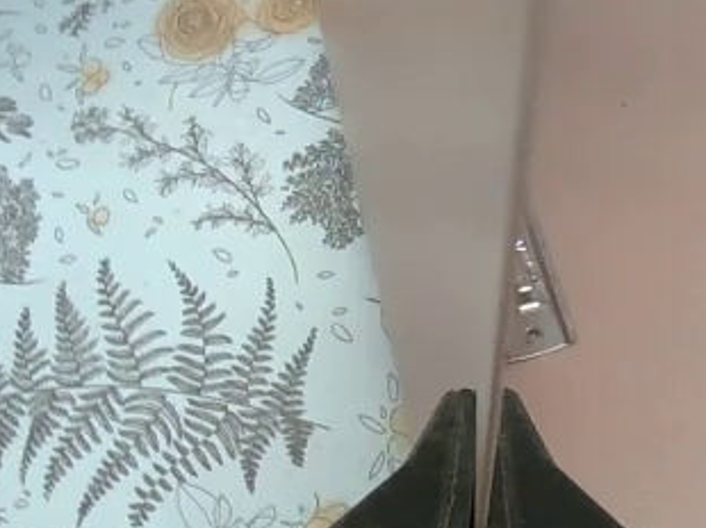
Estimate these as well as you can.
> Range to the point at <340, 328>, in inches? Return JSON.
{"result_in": 12.8}
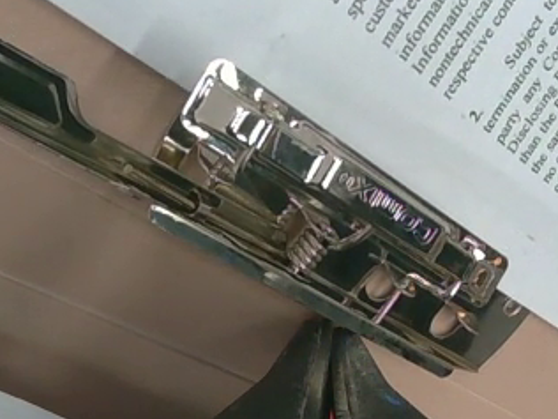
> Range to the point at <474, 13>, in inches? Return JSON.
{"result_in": 5.2}
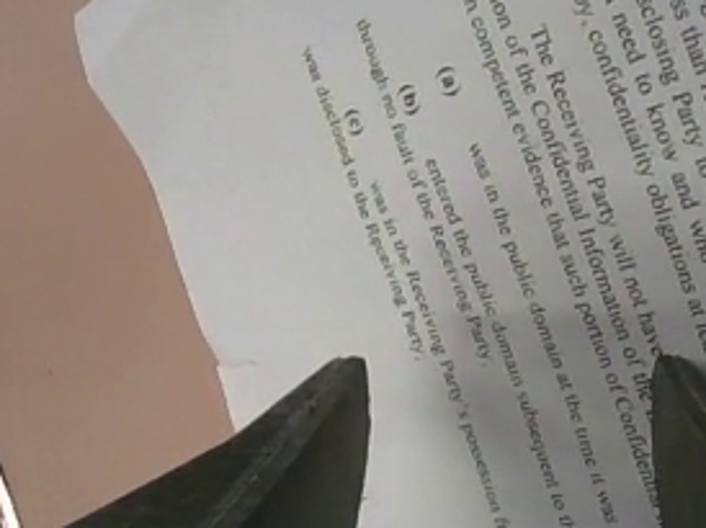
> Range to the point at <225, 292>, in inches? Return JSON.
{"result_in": 8.1}
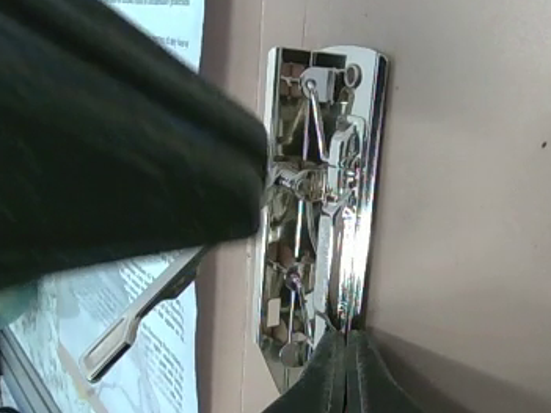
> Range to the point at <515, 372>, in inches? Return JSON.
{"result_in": 4.4}
